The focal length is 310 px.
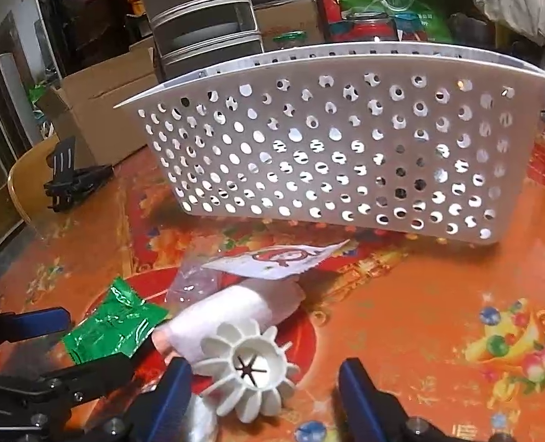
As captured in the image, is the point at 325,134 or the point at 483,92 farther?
the point at 325,134

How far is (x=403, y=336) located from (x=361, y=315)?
0.090 ft

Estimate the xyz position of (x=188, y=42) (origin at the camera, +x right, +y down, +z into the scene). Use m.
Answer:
(-0.183, -0.423, 0.622)

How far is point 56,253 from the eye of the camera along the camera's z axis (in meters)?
0.315

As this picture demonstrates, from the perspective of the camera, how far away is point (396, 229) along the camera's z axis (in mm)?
196

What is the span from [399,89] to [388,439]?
0.145 meters

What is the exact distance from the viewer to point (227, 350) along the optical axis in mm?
119

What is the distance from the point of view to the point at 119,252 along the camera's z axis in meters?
0.276

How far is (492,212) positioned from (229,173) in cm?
17.5

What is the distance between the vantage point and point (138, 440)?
6.3 centimetres

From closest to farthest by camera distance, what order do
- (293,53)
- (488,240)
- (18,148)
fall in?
(488,240) → (293,53) → (18,148)

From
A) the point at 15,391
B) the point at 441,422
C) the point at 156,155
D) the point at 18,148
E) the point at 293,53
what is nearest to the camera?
the point at 15,391

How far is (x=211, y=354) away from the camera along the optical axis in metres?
0.123

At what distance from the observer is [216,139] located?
20.0 centimetres

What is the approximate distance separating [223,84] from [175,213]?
0.173 metres

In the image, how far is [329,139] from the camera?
0.171 m

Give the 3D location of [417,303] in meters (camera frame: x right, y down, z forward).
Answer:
(0.083, 0.044, 0.161)

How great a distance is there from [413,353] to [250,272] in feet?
0.303

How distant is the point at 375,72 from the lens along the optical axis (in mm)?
135

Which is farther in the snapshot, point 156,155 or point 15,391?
point 156,155

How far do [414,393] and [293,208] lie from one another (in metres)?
0.143

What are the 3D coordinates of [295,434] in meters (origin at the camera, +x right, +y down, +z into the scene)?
(0.011, 0.093, 0.115)

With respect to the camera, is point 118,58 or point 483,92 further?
point 118,58
